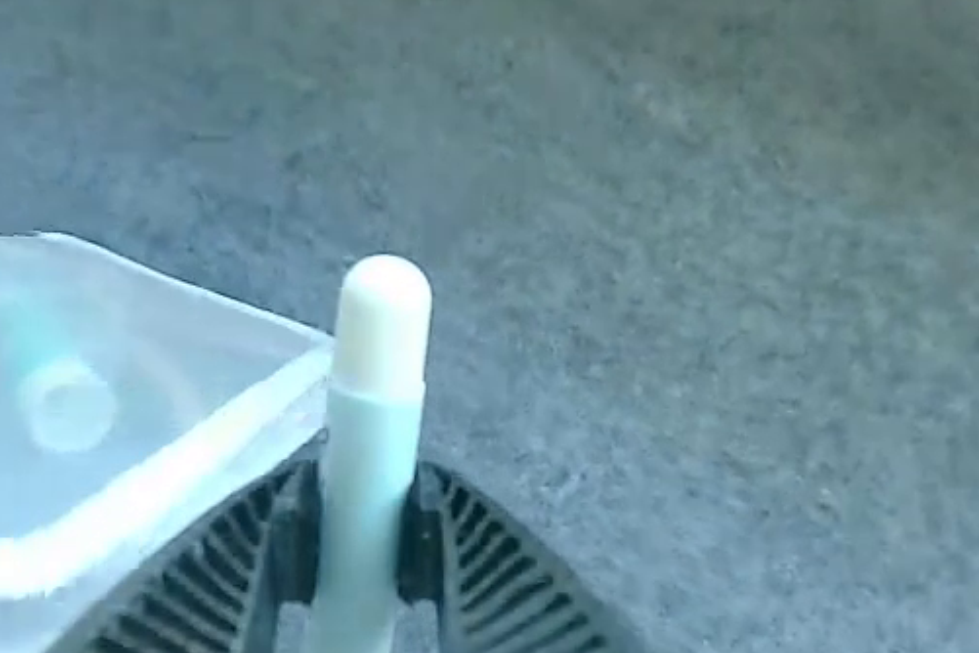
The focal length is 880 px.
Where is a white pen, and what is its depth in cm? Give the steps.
Position in the image: (368, 417)
Edges: (320, 518), (400, 527)
Size in pixels = √((400 − 320)² + (527 − 518)²) = 81 px
Actual size ≈ 1.1 cm
Depth = focal length × actual size ÷ size in pixels = 880 × 1.1 ÷ 81 = 12.0 cm
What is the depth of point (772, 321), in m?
0.301
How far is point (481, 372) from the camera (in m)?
0.297
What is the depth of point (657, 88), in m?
0.336
